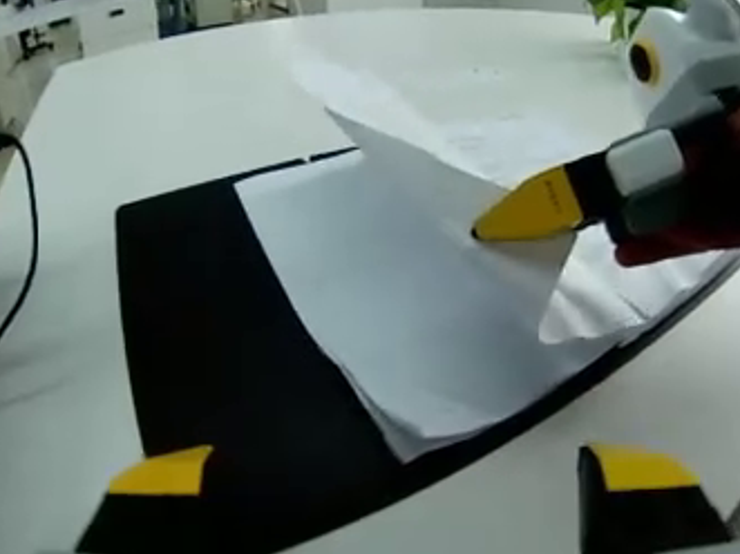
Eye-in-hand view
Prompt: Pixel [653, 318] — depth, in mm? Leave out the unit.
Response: 271

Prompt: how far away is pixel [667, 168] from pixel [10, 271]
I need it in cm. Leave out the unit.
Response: 45.2

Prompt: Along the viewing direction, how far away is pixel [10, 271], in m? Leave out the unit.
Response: 0.309

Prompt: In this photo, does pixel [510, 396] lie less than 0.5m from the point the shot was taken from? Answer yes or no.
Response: yes

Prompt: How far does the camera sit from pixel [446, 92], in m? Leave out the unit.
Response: 0.594

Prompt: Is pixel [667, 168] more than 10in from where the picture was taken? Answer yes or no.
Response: no

